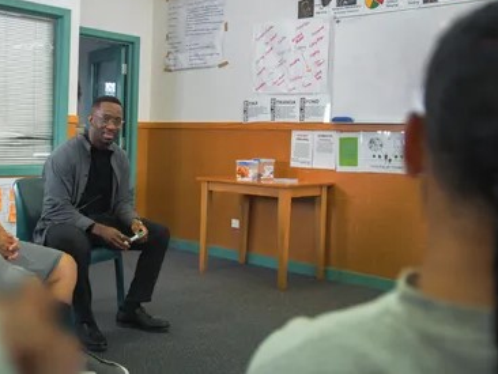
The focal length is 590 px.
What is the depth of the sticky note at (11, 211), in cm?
375.2
